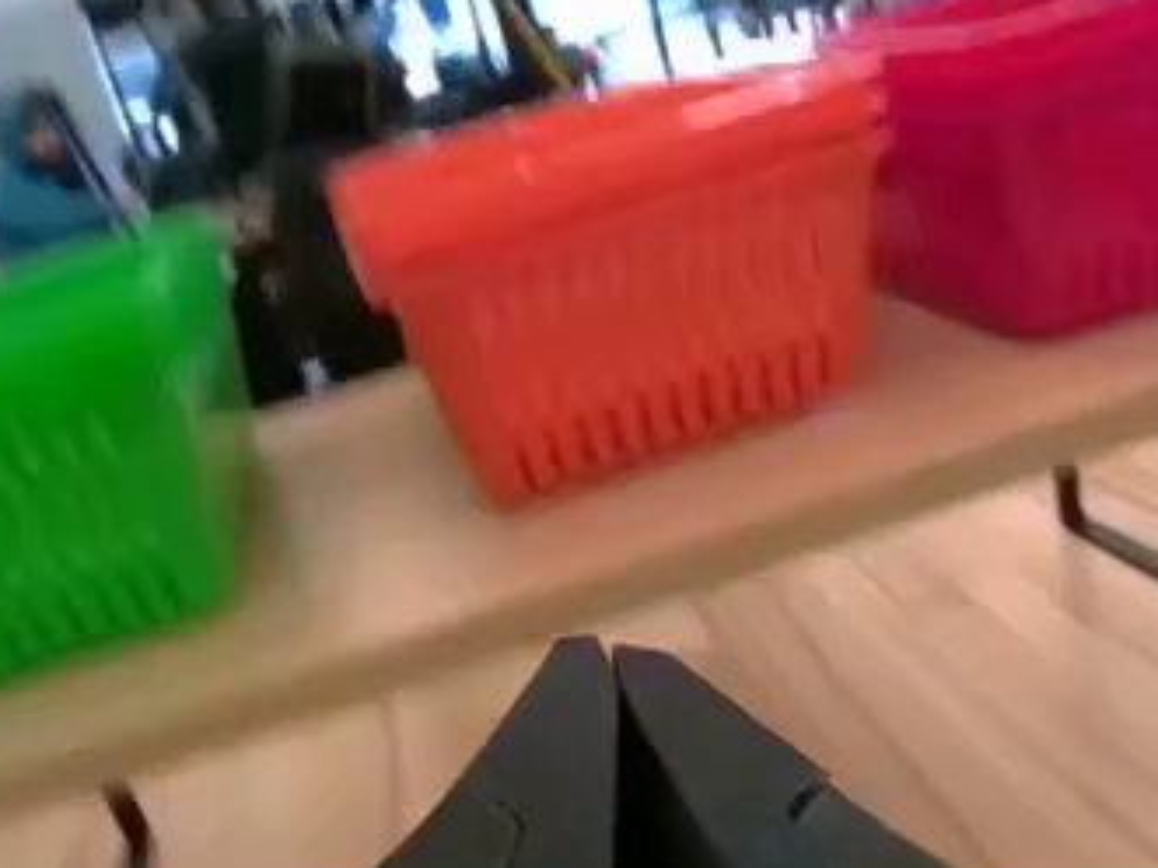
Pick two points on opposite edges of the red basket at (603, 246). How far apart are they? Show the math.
Physical size ≈ 10.1 cm
Edges: (407, 336), (868, 215)
Size in pixels = √((868 − 407)² + (336 − 215)²) = 477 px
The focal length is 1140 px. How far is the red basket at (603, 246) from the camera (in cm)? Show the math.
Depth = focal length × physical size ÷ size in pixels = 1140 × 10.1 ÷ 477 = 24.1 cm
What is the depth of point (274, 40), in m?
0.559
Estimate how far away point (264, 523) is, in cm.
29.9
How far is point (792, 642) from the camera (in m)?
0.446
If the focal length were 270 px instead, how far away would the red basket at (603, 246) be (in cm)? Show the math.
Depth = focal length × physical size ÷ size in pixels = 270 × 10.1 ÷ 477 = 5.7 cm
